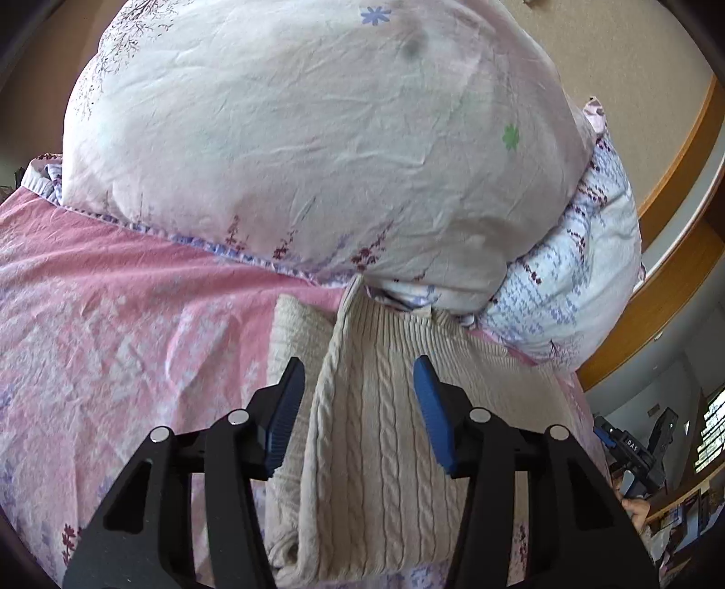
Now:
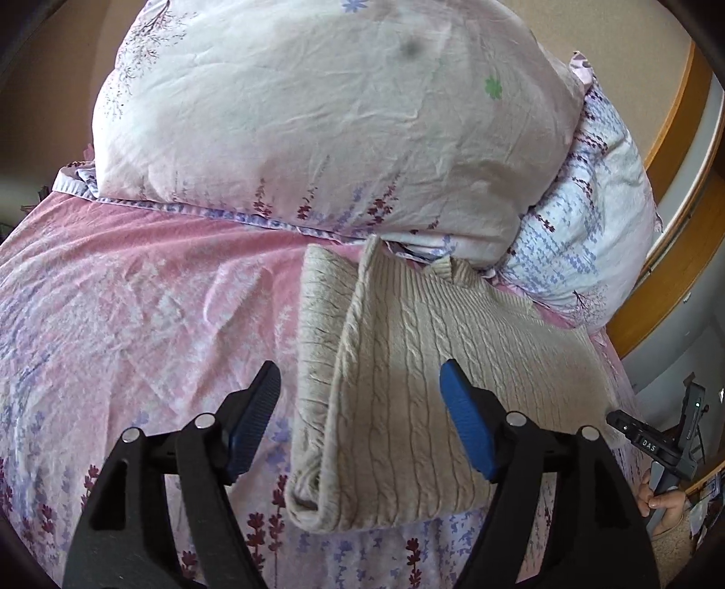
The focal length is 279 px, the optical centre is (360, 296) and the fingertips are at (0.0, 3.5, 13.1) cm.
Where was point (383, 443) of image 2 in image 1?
[357, 495]
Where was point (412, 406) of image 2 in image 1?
[383, 460]
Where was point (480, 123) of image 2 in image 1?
[489, 175]
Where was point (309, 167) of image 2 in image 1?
[291, 209]
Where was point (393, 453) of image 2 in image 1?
[365, 505]
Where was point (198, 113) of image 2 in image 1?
[170, 128]
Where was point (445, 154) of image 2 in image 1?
[446, 207]
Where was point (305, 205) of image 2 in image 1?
[282, 246]
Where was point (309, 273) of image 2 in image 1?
[280, 331]
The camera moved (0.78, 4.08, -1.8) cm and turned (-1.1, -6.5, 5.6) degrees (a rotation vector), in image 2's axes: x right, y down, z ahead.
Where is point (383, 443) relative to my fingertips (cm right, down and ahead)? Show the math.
Same point in image 1: (357, 495)
Lens distortion: too large to triangulate
Estimated depth ≈ 14.0 cm
Right of the camera ≈ 1.2 cm
Down from the camera ≈ 8.3 cm
Offset = (right, down, depth) - fingertips = (1.2, 8.3, 14.0) - (0.0, 3.5, 13.1) = (1.2, 4.8, 0.9) cm
Between the fingers? no
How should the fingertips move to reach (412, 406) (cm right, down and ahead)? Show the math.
Same point in image 1: (383, 460)
Lens distortion: too large to triangulate
Estimated depth ≈ 16.4 cm
Right of the camera ≈ 3.3 cm
Down from the camera ≈ 7.0 cm
Offset = (right, down, depth) - fingertips = (3.3, 7.0, 16.4) - (0.0, 3.5, 13.1) = (3.3, 3.5, 3.3) cm
Between the fingers? no
